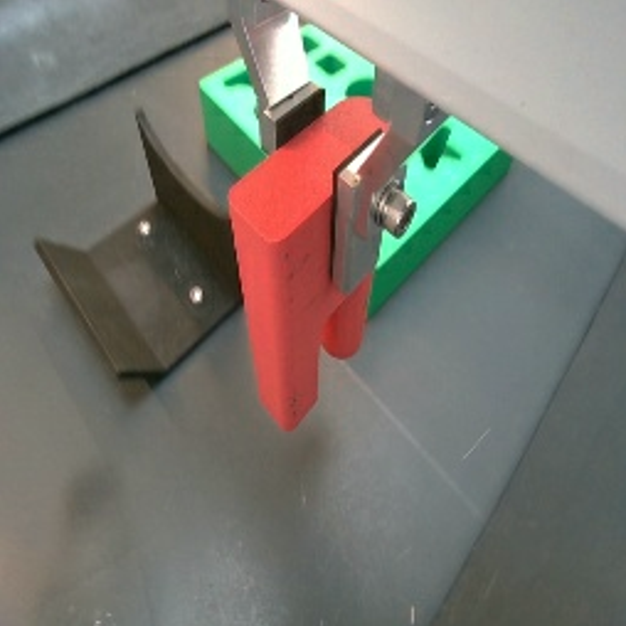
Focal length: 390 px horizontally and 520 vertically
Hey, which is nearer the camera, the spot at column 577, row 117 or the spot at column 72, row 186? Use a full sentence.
Comparing the spot at column 577, row 117 and the spot at column 72, row 186, the smaller distance from the camera belongs to the spot at column 577, row 117.
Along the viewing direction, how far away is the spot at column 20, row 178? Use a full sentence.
Relative to the camera, the spot at column 20, row 178 sits at a depth of 0.363 metres.
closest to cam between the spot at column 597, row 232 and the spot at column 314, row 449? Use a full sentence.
Measured from the camera, the closer of the spot at column 597, row 232 and the spot at column 314, row 449 is the spot at column 314, row 449.
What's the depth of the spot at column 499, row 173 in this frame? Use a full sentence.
Looking through the camera, the spot at column 499, row 173 is about 0.389 metres away.
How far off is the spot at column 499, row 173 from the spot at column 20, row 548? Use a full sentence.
Between the spot at column 20, row 548 and the spot at column 499, row 173, the distance is 0.450 metres.
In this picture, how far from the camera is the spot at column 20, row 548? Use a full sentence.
The distance between the lens and the spot at column 20, row 548 is 0.225 metres.
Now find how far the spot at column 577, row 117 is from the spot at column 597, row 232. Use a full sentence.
The real-world distance between the spot at column 597, row 232 and the spot at column 577, row 117 is approximately 0.398 metres.
